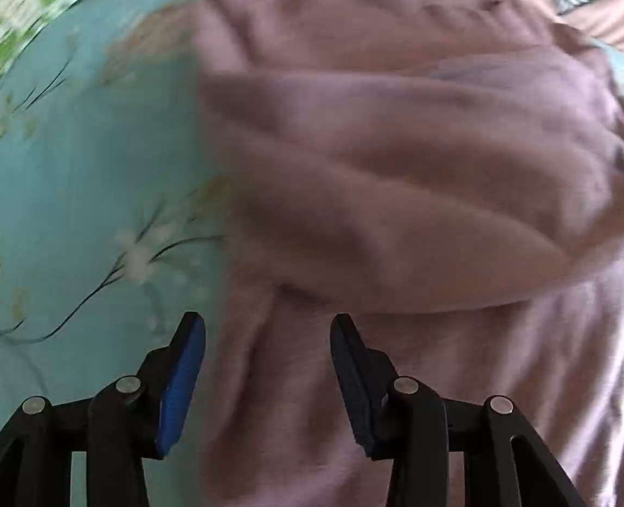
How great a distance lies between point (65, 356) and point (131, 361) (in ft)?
0.14

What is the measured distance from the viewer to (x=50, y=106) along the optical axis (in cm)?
19.3

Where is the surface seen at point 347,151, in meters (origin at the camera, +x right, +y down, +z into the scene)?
(0.021, -0.056, 0.178)

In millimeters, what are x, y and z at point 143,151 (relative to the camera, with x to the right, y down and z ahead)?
(-114, -70, 200)

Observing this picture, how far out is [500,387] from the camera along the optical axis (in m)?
0.15

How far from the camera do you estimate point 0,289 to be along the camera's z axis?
152 mm

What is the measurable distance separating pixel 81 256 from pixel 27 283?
0.05 m

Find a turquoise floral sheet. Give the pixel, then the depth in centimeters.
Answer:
[57, 174], 18.5 centimeters

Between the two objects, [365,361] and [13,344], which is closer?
[365,361]

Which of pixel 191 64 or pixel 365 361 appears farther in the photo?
pixel 191 64

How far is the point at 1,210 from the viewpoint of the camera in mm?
171

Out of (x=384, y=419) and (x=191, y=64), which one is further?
(x=191, y=64)

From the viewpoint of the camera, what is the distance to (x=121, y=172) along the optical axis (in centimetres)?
19.4

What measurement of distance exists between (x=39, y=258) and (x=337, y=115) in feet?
0.70

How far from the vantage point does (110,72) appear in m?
0.21

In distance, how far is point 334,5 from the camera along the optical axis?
22.4 centimetres

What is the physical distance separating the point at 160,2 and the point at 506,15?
1.216ft

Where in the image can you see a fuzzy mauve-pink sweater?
[410, 196]

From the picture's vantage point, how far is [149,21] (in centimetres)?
21.8
